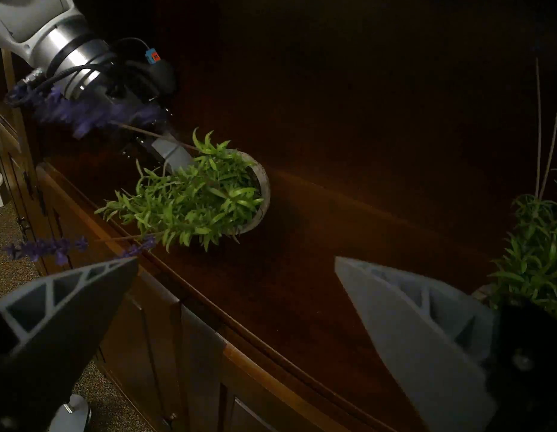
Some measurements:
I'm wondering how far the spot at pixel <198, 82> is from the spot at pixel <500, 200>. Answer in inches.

20.9in

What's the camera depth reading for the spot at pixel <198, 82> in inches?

21.1in

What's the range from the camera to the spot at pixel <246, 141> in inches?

20.9in

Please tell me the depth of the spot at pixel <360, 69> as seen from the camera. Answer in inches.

14.7in

